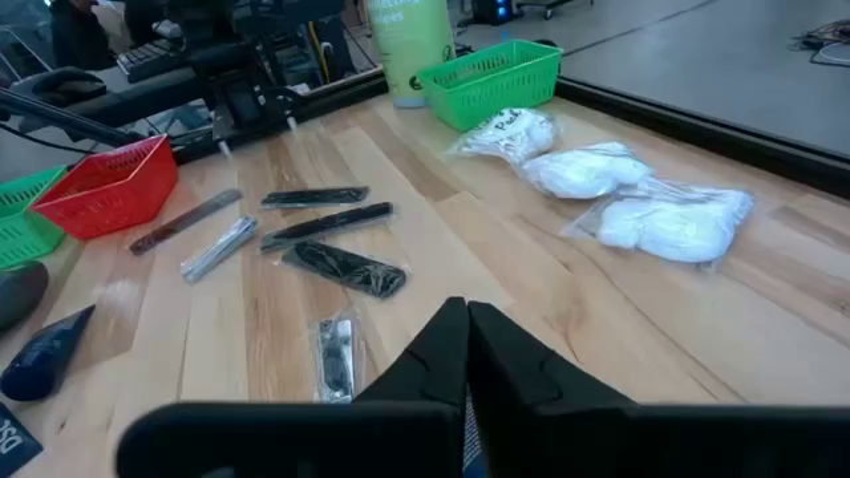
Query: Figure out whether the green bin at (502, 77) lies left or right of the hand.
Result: right
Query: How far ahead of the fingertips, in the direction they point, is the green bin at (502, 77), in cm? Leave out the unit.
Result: 42.1
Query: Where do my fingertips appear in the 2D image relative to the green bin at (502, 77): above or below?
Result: below
